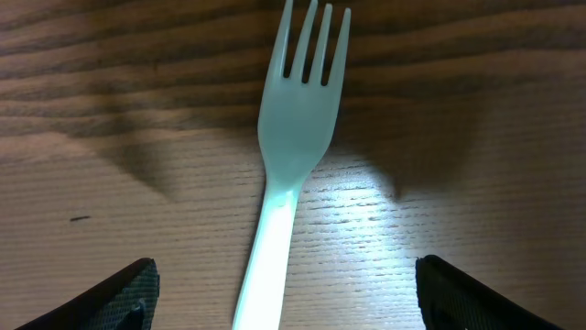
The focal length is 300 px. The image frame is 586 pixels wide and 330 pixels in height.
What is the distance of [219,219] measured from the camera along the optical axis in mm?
129

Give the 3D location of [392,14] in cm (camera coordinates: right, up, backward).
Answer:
(3.1, 4.8, -9.3)

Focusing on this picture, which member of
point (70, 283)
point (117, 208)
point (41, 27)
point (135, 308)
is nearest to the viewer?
point (135, 308)

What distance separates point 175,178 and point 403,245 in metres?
0.100

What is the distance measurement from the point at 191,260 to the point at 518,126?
0.474 ft

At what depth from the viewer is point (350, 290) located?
0.456 feet

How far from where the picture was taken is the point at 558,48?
0.306 feet

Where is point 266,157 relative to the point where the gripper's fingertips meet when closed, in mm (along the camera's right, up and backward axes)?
(-9, 37, -14)

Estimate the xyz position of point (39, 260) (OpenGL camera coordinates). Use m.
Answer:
(-0.127, -0.048, -0.147)

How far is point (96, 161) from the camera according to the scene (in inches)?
4.81

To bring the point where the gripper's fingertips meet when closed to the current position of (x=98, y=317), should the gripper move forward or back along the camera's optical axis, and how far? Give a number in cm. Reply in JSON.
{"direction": "back", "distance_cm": 2.8}

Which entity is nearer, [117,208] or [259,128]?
[259,128]

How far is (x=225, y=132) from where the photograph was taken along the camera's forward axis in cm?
11.3

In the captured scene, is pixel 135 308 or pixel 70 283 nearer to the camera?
pixel 135 308

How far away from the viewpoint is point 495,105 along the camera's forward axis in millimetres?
101

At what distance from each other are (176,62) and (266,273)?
95 millimetres

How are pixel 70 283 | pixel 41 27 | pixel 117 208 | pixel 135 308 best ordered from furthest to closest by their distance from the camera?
pixel 70 283 → pixel 117 208 → pixel 41 27 → pixel 135 308

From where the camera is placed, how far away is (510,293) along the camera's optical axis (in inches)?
5.24

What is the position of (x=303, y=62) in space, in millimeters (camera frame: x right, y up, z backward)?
(3, 34, -99)

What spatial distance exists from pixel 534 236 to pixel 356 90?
9.6cm

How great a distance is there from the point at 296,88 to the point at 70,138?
0.309ft

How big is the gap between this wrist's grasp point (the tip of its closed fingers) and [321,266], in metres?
0.043

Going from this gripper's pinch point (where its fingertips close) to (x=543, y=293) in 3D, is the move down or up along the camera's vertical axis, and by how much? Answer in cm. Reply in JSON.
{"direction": "down", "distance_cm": 2.4}

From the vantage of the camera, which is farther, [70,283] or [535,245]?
[70,283]

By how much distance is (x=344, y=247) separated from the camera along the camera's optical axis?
0.130 meters

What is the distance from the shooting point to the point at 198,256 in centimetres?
13.8
